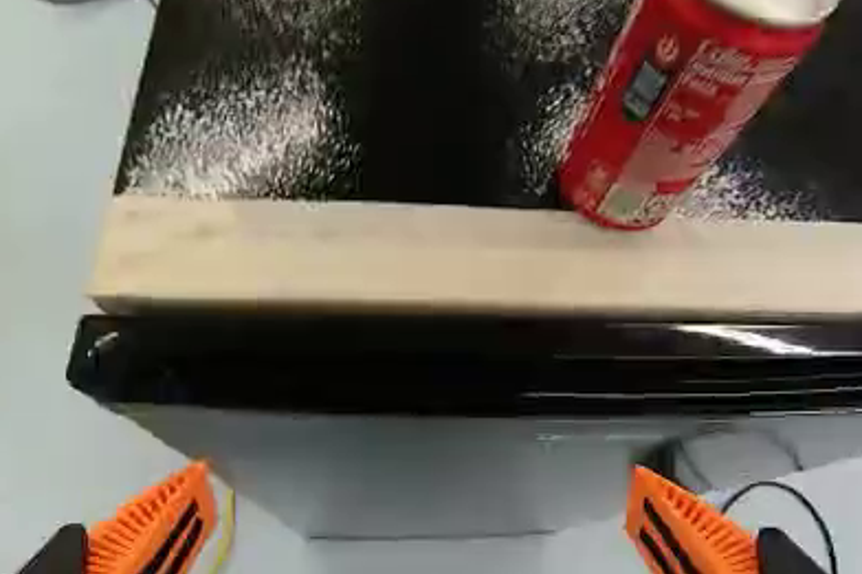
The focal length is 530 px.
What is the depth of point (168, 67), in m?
0.270
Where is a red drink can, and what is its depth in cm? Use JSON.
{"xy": [704, 69], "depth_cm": 16.6}
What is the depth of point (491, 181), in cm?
25.8
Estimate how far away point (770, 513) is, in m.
1.045
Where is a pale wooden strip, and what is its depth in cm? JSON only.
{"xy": [531, 265], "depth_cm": 23.4}
